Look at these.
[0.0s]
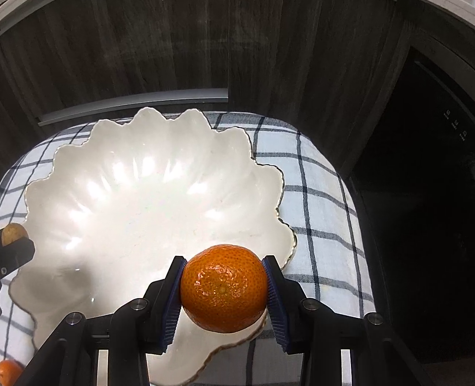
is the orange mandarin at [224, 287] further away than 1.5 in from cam Yes.
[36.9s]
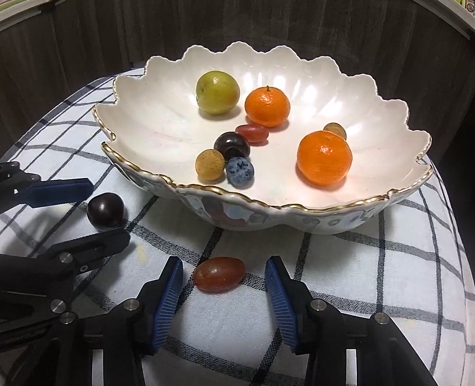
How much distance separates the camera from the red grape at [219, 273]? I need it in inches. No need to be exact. ~5 in.
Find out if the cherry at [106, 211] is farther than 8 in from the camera No.
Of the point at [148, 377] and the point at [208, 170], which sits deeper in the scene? The point at [208, 170].
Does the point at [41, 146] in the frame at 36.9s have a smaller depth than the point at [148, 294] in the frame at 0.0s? No.
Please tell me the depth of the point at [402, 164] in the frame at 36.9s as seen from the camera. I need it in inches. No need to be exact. ~5 in.
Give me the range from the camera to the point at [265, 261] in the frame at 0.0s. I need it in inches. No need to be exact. ~4 in.
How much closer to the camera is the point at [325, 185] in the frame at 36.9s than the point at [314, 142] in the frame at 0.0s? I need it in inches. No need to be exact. 19 in.
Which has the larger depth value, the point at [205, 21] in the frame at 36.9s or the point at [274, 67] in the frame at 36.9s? The point at [205, 21] in the frame at 36.9s.
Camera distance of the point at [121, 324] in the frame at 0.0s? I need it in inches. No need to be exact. ~2 in.
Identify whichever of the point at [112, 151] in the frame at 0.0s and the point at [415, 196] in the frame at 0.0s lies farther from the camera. The point at [415, 196] in the frame at 0.0s.
